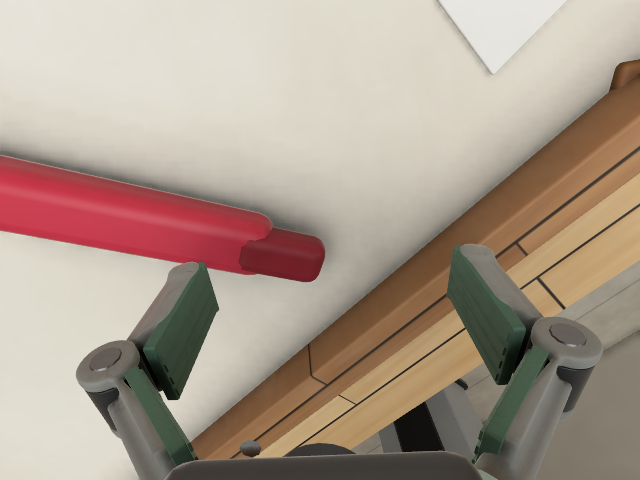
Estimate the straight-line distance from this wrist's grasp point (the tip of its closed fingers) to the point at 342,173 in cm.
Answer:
7.2

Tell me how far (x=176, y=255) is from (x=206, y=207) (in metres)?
0.029

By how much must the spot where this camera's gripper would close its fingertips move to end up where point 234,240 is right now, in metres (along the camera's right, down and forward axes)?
(-0.047, -0.015, 0.033)

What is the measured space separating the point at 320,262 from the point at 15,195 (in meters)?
0.143

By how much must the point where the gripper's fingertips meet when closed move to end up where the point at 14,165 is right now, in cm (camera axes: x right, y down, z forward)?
(-14.3, -4.9, 1.6)

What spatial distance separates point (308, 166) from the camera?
0.180m

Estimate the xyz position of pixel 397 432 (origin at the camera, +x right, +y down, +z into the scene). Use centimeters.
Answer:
(23.7, 59.0, 101.9)

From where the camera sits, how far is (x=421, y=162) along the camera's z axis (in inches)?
7.29

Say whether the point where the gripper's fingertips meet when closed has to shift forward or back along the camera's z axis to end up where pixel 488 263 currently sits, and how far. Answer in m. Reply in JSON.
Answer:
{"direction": "back", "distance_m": 0.021}

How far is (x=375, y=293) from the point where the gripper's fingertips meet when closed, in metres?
0.093

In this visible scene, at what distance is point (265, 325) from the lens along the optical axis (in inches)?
9.21

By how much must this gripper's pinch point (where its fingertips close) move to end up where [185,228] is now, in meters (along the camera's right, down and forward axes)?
(-0.070, -0.021, 0.027)

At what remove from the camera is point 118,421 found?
0.083 meters

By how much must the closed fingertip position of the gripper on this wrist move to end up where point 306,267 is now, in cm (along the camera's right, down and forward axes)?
(-1.1, -0.1, 4.3)

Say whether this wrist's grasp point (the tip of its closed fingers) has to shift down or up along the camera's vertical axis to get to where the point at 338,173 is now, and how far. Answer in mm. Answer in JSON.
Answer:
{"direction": "up", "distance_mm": 52}

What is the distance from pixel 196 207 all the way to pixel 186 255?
25 mm

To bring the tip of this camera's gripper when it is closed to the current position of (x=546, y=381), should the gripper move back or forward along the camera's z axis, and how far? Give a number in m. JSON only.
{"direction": "back", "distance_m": 0.060}

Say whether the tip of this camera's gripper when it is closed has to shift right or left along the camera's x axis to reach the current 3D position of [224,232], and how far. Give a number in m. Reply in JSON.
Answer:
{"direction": "left", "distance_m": 0.052}

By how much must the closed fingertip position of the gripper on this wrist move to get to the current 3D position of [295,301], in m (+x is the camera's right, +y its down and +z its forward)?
(-0.020, 0.026, 0.090)

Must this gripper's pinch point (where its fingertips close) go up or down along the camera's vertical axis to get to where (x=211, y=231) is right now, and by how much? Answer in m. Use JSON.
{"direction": "up", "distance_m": 0.020}
